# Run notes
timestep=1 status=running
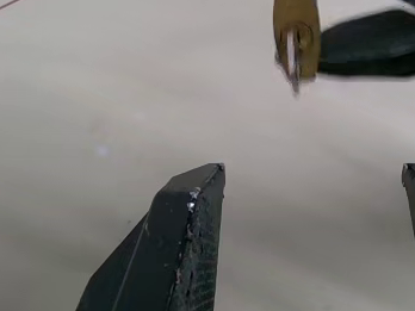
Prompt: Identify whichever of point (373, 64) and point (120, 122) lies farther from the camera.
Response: Point (120, 122)

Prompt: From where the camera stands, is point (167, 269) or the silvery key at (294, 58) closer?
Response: Point (167, 269)

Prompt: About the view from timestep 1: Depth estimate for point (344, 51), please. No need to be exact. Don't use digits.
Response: Thirteen centimetres

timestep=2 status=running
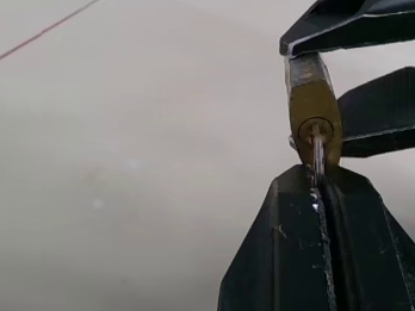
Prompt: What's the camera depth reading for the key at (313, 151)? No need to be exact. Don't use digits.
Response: Nine centimetres

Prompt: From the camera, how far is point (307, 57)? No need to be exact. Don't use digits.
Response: Ten centimetres

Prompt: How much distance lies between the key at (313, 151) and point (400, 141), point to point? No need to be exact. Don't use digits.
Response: Four centimetres

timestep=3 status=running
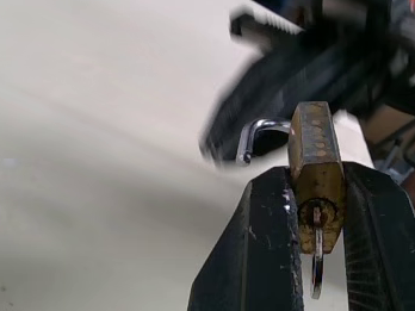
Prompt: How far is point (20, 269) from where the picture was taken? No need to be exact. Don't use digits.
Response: Twenty-one centimetres

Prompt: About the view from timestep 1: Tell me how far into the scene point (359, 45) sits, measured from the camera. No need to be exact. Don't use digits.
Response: Thirteen centimetres

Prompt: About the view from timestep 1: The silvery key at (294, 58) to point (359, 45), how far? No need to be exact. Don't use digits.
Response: Three centimetres

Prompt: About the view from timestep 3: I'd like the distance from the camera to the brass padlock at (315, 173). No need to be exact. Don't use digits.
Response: Nine centimetres

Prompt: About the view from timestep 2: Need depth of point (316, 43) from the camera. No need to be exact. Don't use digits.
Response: Ten centimetres

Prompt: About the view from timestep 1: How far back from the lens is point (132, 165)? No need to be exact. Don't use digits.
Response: Twenty-two centimetres

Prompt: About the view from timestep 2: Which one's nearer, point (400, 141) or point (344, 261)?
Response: Point (344, 261)

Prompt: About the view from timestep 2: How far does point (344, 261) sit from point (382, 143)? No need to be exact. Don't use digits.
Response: Six centimetres

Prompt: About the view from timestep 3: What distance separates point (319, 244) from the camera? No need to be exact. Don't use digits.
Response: Nine centimetres

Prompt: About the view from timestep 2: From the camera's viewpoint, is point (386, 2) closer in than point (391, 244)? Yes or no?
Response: No

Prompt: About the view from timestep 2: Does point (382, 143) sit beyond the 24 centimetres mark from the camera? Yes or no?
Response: No

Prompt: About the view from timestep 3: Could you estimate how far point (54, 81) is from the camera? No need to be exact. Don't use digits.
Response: Thirty-one centimetres

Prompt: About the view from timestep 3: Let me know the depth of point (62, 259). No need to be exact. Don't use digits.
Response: Twenty-two centimetres

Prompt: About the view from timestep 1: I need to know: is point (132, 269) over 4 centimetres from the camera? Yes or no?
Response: Yes

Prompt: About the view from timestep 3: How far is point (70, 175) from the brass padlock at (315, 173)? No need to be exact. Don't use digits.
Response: Nineteen centimetres

